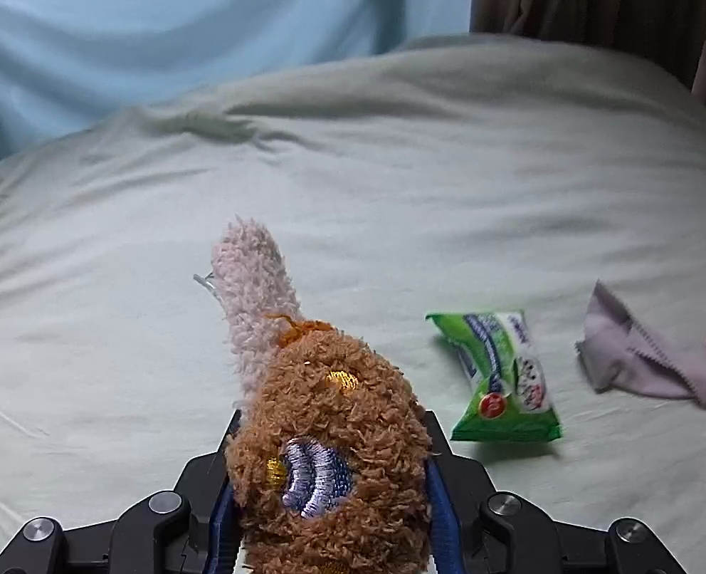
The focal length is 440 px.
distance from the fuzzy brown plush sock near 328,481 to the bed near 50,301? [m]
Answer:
It comes to 0.401 m.
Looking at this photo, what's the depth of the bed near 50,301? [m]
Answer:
0.358 m or so.
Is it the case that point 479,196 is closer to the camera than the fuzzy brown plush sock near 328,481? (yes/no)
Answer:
no
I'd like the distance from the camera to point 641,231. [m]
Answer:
Roughly 0.399 m.
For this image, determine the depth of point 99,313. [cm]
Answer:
About 34.7 cm from the camera.
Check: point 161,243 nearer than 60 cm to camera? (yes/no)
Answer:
yes
